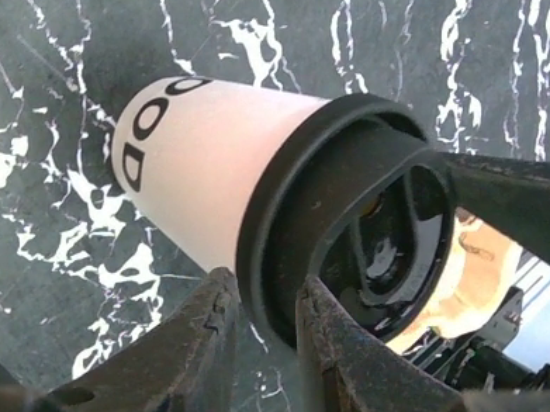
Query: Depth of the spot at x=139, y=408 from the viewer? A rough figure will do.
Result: about 65 mm
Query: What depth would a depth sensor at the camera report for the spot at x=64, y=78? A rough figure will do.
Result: about 231 mm
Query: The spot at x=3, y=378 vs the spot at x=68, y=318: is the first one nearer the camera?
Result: yep
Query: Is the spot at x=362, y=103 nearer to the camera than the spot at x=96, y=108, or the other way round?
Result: the spot at x=362, y=103
